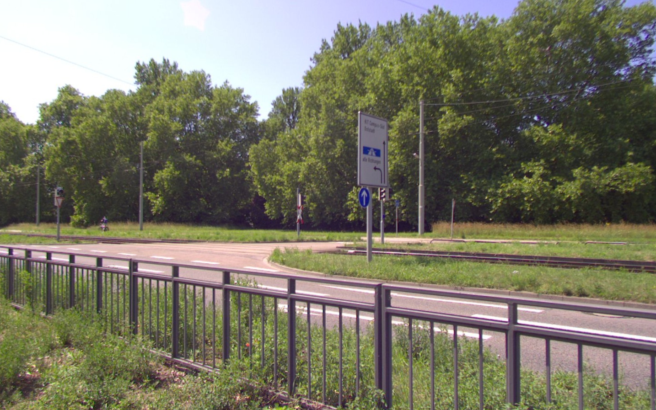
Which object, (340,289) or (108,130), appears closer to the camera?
(340,289)

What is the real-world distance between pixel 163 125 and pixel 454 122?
132ft

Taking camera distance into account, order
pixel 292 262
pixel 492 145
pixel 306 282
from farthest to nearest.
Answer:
pixel 492 145, pixel 292 262, pixel 306 282

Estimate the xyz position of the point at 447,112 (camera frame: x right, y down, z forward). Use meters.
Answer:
(10.42, -7.87, 41.22)

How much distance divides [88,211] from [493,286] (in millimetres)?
65847

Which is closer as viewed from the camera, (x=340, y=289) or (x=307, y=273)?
(x=340, y=289)

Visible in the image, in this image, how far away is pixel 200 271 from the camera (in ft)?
45.8

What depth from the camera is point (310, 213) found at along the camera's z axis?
52.5 meters

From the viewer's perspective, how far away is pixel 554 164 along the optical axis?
135 ft

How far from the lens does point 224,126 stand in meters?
68.0

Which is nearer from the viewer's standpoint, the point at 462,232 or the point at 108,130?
the point at 462,232

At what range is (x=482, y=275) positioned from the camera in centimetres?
1116

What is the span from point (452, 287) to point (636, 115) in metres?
40.8

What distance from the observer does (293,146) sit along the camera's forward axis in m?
54.1

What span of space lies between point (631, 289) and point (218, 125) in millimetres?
63419

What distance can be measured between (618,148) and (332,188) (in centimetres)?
2528

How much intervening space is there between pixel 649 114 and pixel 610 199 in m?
8.64

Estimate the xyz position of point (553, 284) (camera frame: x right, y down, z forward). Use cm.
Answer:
(468, 162, 995)

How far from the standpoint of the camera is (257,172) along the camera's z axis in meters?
52.9

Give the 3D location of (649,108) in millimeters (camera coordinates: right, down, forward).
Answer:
(27972, -8191, 42476)

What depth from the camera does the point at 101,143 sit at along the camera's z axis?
209ft

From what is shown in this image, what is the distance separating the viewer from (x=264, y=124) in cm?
7222

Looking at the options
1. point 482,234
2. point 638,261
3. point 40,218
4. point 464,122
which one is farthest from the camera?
point 40,218
